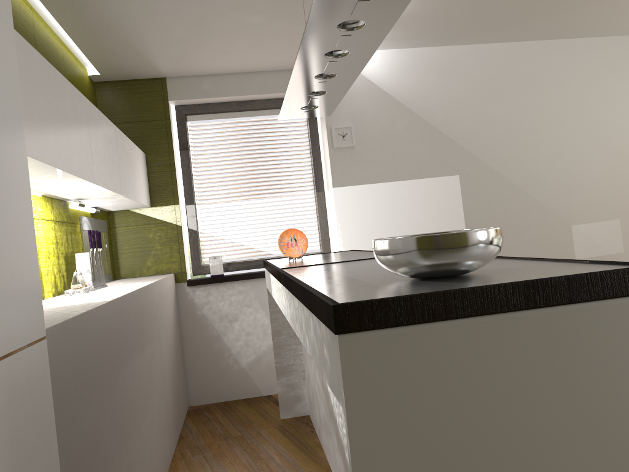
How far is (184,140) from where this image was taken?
4584 mm

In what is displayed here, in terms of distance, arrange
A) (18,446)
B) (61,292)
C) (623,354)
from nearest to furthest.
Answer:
(623,354)
(18,446)
(61,292)

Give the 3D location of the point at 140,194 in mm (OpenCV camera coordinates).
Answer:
(-1262, -301, 3948)

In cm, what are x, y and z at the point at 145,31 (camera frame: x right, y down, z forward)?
(-107, -130, 346)

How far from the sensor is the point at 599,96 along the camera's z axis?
190 inches

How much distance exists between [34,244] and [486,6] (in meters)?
3.52

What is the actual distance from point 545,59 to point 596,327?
171 inches

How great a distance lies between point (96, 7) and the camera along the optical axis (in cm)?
305

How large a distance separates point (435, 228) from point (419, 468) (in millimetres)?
3734

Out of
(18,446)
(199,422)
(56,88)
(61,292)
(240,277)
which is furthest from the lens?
(240,277)

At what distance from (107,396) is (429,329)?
58.7 inches

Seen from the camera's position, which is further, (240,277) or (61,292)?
(240,277)

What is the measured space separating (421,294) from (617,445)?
0.48 meters

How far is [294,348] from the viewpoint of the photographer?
387 centimetres

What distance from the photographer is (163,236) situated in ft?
14.4

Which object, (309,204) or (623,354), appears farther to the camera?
(309,204)

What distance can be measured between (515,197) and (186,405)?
3.23 meters

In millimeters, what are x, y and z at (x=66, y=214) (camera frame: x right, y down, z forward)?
(-1491, -131, 3276)

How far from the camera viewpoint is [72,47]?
3.70 meters

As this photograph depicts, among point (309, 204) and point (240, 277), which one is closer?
point (240, 277)

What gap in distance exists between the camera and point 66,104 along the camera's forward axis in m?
2.35

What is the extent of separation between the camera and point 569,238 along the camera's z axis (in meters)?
4.75

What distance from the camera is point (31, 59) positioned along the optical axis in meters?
1.97
